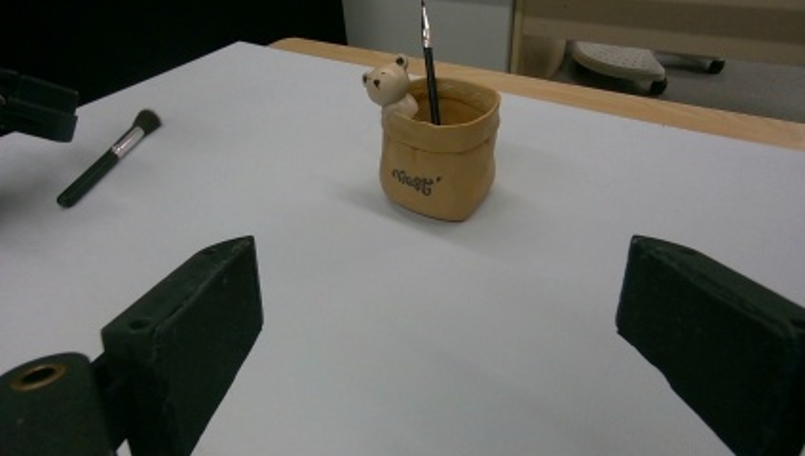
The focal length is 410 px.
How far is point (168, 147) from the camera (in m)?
0.413
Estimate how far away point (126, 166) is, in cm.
39.3
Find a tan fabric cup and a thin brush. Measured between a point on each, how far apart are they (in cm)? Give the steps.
Tan fabric cup: at (437, 160), depth: about 26.0 cm
Thin brush: at (147, 124), depth: about 43.5 cm
Gap in the image plane: about 30.0 cm
Depth gap = 43.5 - 26.0 = 17.5 cm
Total distance = sqrt(gap in the image plane^2 + depth gap^2) = sqrt(30.0^2 + 17.5^2) = 34.7 cm
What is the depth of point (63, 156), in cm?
41.7
